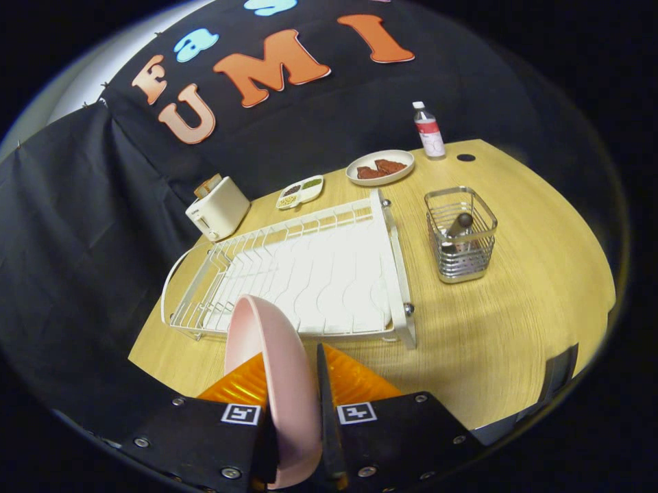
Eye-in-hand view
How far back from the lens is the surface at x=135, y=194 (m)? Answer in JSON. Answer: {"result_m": 0.777}
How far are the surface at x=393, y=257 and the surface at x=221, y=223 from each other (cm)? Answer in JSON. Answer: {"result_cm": 58.1}
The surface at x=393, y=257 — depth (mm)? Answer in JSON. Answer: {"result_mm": 193}
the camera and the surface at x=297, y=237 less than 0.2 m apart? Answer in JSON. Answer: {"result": false}
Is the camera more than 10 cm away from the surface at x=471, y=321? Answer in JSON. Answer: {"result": true}
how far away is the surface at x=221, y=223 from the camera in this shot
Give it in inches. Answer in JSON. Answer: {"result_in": 24.5}
